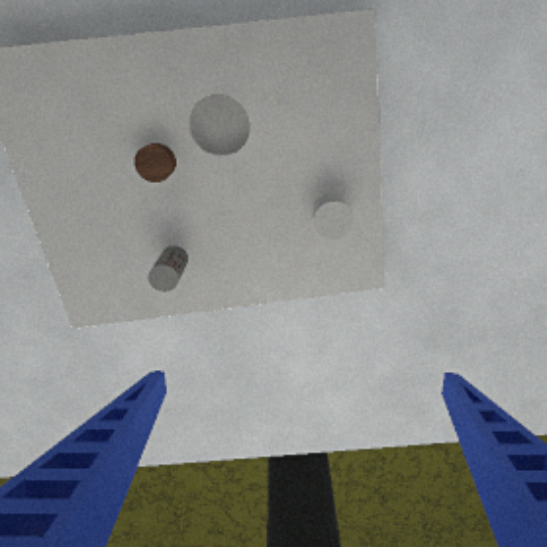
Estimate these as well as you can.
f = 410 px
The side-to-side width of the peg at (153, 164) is 0.7 in.
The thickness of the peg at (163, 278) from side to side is 0.6 in.
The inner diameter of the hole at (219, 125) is 1.1 in.
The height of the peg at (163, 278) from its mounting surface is 1.0 in.
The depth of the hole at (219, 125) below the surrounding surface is 0.2 in.
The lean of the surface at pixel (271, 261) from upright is 90°.
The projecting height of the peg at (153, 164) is 0.3 in.
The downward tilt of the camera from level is 64°.
